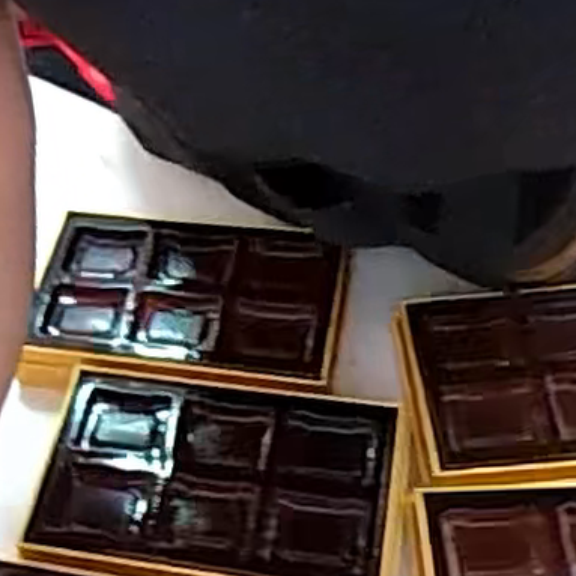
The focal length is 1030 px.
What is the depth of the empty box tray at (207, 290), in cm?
54.4
